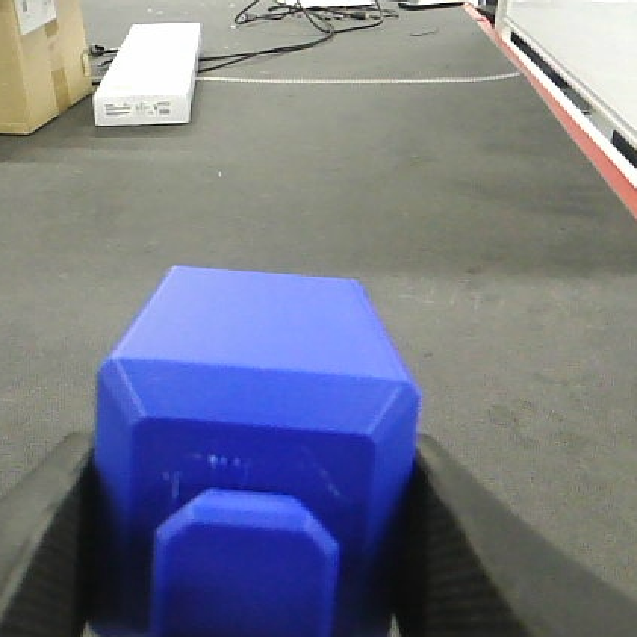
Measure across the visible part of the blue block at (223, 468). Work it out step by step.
Actual size: about 4.5 cm
Opposite edges: (94, 459), (406, 482)
Size in pixels = sqrt((406 - 94)^2 + (482 - 459)^2) = 313 px
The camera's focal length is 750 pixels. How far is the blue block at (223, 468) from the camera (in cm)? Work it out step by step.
Distance = focal length * actual size / size in pixels = 750 * 4.5 / 313 = 10.8 cm
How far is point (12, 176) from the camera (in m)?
0.939
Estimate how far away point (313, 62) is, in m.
1.461
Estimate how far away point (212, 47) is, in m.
1.624
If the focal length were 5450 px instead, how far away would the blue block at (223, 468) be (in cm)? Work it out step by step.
Distance = focal length * actual size / size in pixels = 5450 * 4.5 / 313 = 78.4 cm
